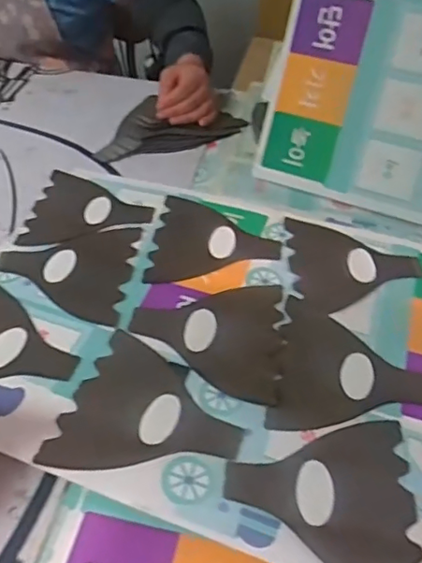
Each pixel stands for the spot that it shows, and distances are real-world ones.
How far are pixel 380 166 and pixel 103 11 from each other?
0.64 meters

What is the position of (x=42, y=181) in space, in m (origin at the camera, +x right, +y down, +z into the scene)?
(-0.218, -0.129, 0.738)

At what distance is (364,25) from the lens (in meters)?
0.67

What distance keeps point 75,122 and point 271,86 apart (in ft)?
0.99

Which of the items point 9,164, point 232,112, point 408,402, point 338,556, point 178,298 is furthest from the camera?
point 232,112

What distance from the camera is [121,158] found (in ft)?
2.57

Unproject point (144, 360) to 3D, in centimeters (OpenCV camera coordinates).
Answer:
(-6.1, 7.2, 53.6)

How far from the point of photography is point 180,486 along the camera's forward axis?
45.4 centimetres

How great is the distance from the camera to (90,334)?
550 mm

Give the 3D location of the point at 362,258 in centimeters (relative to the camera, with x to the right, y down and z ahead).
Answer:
(16.9, -2.6, 64.7)

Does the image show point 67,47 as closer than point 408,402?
No

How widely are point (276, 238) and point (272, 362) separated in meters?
0.18

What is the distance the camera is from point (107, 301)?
59.1 centimetres

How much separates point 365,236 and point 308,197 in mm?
94

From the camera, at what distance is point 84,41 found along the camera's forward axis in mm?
1057

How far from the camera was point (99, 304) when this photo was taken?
58.7cm

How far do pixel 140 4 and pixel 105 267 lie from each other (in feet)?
2.10

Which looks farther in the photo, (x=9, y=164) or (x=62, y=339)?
(x=9, y=164)

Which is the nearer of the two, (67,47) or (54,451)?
(54,451)

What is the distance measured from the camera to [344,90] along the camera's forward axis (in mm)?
683

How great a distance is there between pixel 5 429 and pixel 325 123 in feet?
1.65

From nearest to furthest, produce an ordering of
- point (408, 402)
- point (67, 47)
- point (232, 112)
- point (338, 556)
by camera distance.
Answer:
point (338, 556), point (408, 402), point (232, 112), point (67, 47)

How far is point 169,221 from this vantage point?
2.242 feet
